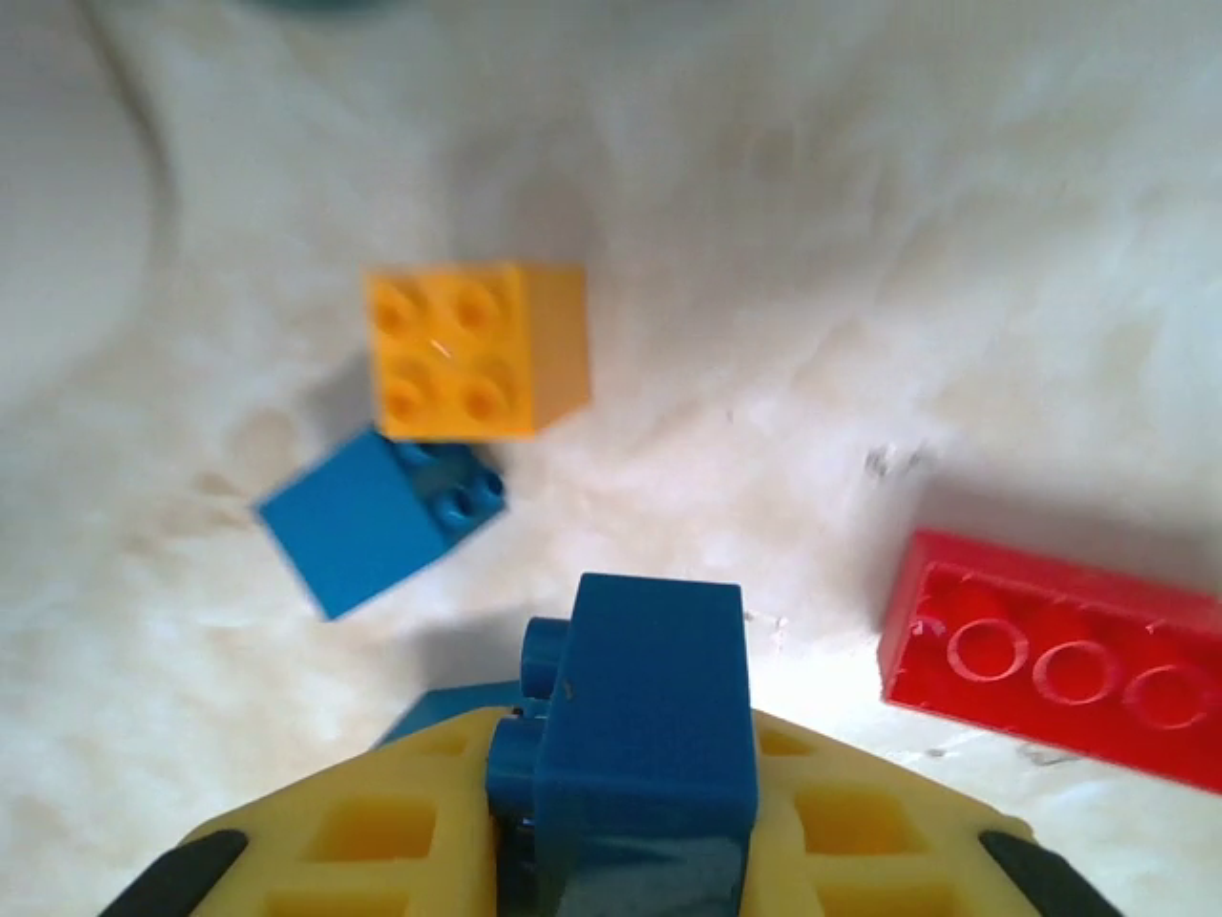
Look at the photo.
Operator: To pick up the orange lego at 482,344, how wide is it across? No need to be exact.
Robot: Looks like 31 mm.
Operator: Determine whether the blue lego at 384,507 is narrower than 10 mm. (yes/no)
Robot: No
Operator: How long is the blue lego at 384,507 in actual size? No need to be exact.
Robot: It's 47 mm long.
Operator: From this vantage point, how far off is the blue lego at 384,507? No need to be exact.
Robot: About 158 mm from the camera.
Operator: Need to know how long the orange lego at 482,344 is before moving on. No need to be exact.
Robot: Looks like 45 mm.
